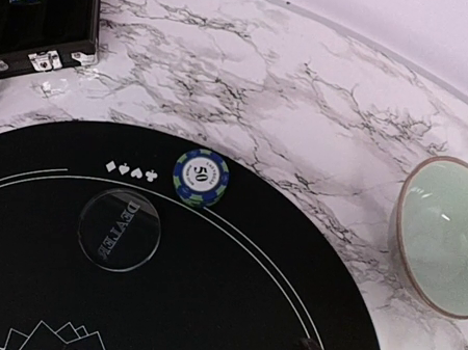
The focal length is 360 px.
Pick the farther one: the pale green bowl or the black case.
(a) the pale green bowl
(b) the black case
-> b
The poker chip at (202, 173) — how wide is it in reality?
(a) 2.9 inches
(b) 1.5 inches
-> b
Between the poker chip at (202, 173) and the marble at (215, 66), what's the distance?
(a) 4.7 inches
(b) 1.3 inches
(c) 2.4 inches
-> a
What's the range from the camera to the marble?
(a) 19.6 inches
(b) 47.2 inches
(c) 12.6 inches
(d) 30.4 inches
-> c
